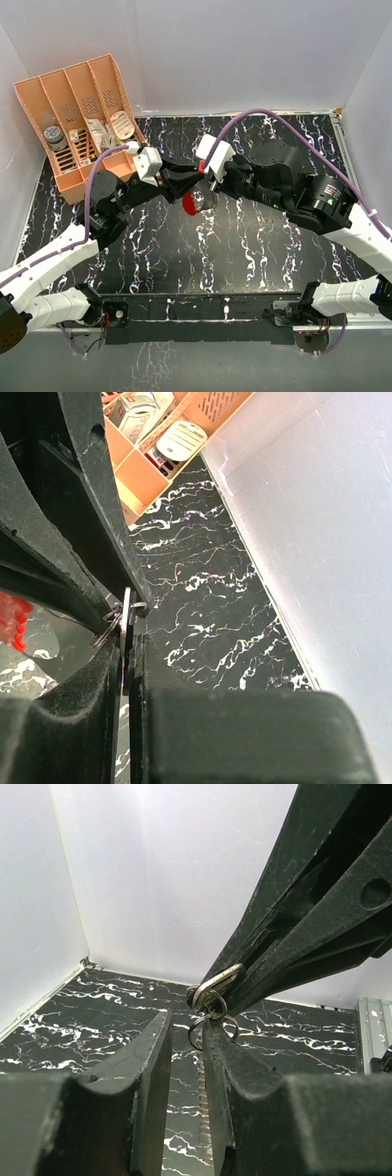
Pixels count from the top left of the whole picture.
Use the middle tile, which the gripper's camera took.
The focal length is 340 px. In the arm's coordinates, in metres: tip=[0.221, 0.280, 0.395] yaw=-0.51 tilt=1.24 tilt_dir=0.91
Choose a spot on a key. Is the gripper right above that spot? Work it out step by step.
Key: pixel (126, 628)
Spot straight below the gripper: (19, 692)
Offset right in the image ≈ -0.007 m, ignoring height (the point only appears right of the landing spot because of the viewpoint)
Offset up in the image ≈ 0.001 m
Image right, in the arm's axes = (cos(yaw), sin(yaw)) = (cos(-0.51), sin(-0.51)) = (0.873, -0.488)
Image up, in the arm's axes = (-sin(yaw), cos(yaw)) = (0.488, 0.873)
Move = offset right × image right + offset up × image up = -0.007 × (0.873, -0.488) + 0.001 × (0.488, 0.873) = (-0.006, 0.004) m
New position = tip + move = (0.221, 0.280) + (-0.006, 0.004) = (0.215, 0.284) m
Length of the move = √((-0.006)² + 0.004²) = 0.007 m
Lined up (within 0.02 m)? 0.007 < 0.02, so yes
